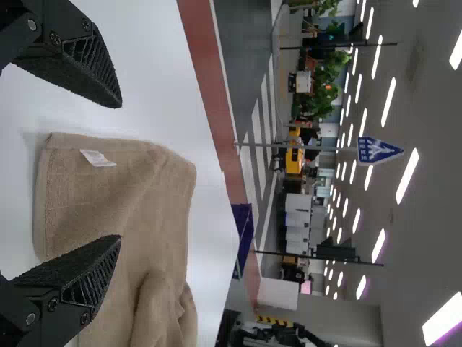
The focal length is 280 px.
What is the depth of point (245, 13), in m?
3.97
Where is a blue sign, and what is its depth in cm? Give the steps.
Location: (374, 152)
Opposite edges: (358, 151), (403, 151)
Span in pixels = 403 - 358 = 45 px
Real span ≈ 49.1 cm
Depth = focal length * real span / span in pixels = 280 * 49.1 / 45 = 305.5 cm
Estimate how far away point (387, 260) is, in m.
5.80
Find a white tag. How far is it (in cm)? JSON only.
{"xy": [95, 157], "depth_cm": 30.3}
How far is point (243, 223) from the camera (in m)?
2.34
